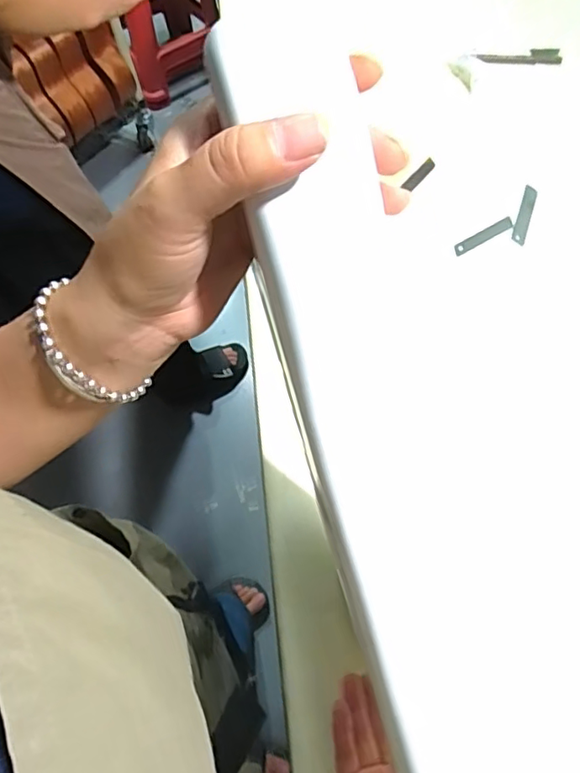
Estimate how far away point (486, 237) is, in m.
0.658
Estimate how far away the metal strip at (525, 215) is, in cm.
66.8
